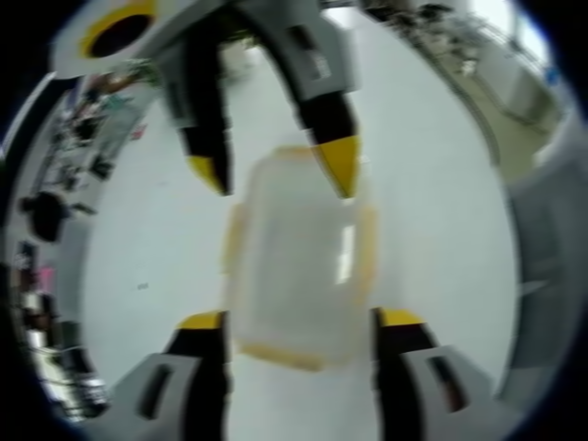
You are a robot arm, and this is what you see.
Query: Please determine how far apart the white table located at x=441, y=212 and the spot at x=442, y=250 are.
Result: 1.8 in
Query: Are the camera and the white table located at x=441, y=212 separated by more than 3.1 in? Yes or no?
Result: yes
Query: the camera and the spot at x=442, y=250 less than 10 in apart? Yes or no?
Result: yes
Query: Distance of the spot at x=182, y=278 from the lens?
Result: 9.3 in
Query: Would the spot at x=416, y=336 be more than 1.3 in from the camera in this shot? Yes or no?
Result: yes
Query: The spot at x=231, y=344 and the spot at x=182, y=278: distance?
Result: 4.6 in
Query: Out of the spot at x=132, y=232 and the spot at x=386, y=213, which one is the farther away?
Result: the spot at x=132, y=232
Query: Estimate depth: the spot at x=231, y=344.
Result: 7.4 in
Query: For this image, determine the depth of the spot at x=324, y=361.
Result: 6.3 in
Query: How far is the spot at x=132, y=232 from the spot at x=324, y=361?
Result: 17.1 in
